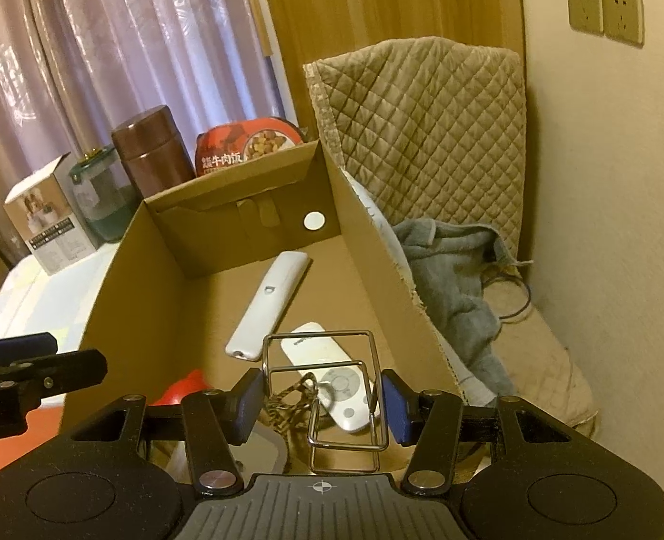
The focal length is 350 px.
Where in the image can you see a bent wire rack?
(337, 391)

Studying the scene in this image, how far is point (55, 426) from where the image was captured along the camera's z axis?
0.29 m

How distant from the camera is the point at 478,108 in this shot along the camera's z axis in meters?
0.57

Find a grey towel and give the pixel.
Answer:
[456,286]

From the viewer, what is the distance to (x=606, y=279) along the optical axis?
0.55m

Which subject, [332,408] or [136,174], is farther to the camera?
[136,174]

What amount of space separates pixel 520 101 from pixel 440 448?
27.74 inches

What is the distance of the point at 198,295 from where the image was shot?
16.16 inches

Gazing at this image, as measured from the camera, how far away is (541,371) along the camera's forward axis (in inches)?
22.64

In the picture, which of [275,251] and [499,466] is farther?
[275,251]

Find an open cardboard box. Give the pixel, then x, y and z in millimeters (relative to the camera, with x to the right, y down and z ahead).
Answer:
(118, 271), at (-186, -1, 272)

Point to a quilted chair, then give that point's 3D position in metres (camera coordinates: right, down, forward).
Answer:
[423, 119], at (0.162, -0.267, 0.579)

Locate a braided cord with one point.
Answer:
[294, 391]

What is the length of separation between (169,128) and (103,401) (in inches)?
17.68

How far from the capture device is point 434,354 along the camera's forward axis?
0.15 metres

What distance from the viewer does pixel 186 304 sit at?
396mm

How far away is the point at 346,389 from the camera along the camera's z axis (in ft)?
0.88

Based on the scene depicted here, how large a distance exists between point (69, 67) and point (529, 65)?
5.110 ft

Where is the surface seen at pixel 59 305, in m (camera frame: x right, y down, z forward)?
(-0.452, 0.052, 0.466)

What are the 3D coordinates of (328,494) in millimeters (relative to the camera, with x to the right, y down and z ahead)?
(0, 38, 52)

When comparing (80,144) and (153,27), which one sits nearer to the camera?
(153,27)

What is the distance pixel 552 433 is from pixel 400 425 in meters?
0.04

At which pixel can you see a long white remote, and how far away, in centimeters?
(270, 305), 35.7 centimeters
